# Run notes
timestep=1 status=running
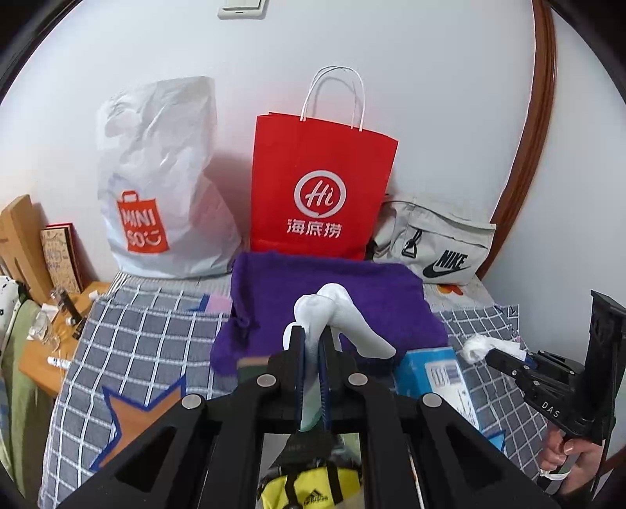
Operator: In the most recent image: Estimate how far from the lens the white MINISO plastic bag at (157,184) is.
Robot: Its depth is about 24.9cm.
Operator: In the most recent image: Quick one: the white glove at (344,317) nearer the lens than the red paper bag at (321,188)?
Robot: yes
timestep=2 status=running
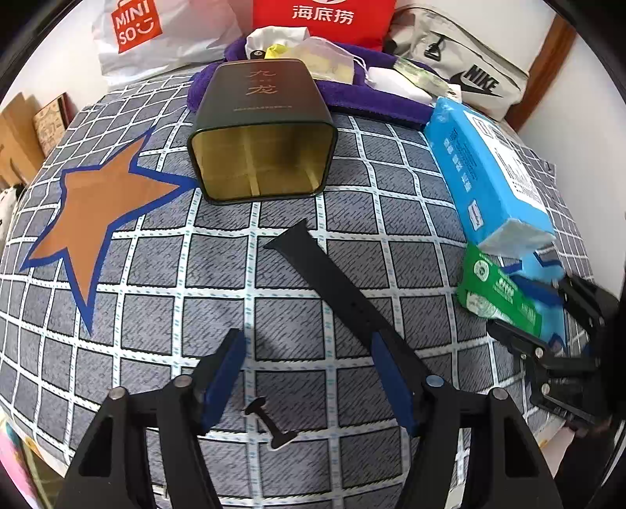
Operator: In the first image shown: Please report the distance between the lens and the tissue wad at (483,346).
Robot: The tissue wad at (483,346) sits about 18.1cm away.
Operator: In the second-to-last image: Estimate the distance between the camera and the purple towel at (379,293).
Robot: About 44.7cm.
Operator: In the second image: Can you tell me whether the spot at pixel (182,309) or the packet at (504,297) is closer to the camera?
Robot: Closer: the spot at pixel (182,309)
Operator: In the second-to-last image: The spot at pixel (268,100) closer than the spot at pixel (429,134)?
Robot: yes
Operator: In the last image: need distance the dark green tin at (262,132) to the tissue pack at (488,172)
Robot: roughly 16.0cm
